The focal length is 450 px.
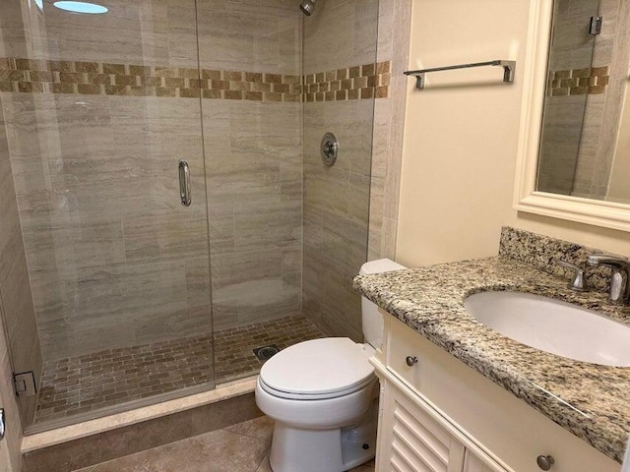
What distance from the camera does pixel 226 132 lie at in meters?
2.60

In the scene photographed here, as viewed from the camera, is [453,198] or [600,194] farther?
[453,198]

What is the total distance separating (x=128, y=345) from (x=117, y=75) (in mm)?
1470

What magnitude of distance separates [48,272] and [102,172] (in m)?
0.59

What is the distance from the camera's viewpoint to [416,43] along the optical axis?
181 cm

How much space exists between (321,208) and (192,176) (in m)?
0.77

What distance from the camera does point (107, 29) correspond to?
2236 mm

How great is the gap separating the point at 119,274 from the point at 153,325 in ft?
1.18

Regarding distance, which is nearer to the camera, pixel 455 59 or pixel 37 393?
pixel 455 59

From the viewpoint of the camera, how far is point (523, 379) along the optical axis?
2.59 ft

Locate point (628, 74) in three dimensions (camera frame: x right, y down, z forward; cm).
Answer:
(80, -41, 115)

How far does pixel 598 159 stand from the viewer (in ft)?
4.08

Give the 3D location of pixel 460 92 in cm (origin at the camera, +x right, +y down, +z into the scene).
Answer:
(52, -52, 163)

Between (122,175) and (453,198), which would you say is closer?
(453,198)

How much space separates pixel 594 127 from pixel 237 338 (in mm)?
2127

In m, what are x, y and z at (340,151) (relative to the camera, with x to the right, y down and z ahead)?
(0.14, -0.45, 2.43)

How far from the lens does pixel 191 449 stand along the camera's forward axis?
6.29 ft

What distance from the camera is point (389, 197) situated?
6.77 feet

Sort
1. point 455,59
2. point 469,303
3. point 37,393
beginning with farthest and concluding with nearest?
point 37,393, point 455,59, point 469,303

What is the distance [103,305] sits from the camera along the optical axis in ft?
8.21

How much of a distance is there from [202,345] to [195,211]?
30.6 inches

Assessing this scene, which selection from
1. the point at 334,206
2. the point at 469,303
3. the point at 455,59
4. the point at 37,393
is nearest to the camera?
the point at 469,303

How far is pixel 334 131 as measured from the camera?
248 centimetres
